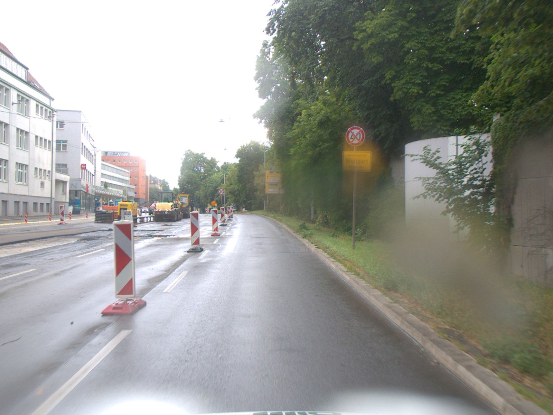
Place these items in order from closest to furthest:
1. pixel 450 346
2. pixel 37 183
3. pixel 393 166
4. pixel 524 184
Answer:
pixel 450 346, pixel 524 184, pixel 393 166, pixel 37 183

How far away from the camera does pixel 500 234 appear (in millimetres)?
13874

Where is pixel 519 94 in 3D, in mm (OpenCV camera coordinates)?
(5291, -2349, 12207)

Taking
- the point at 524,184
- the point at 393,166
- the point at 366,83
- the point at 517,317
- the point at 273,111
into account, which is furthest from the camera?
the point at 273,111

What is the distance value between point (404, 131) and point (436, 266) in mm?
14554

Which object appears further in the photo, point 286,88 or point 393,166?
point 286,88

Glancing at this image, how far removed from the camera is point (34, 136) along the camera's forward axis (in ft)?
221

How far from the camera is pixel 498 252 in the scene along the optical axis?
14.0 metres

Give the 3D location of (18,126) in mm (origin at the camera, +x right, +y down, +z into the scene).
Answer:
(-29166, -8721, 62673)

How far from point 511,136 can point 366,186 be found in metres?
17.0

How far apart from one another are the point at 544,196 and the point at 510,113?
2165 mm

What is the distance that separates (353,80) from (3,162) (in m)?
46.6

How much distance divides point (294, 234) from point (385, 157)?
663 cm

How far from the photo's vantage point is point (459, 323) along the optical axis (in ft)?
22.1

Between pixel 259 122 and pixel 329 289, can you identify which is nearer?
pixel 329 289

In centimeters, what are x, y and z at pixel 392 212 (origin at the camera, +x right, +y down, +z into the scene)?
(508, 20, 2455)

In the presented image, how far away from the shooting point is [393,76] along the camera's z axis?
76.3 feet

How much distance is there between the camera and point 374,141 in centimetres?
2868

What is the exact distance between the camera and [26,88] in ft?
216

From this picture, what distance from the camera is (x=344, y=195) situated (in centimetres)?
2923

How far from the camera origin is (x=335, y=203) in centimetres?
3198

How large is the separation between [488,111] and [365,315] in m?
15.9

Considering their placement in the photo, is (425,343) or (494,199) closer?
(425,343)
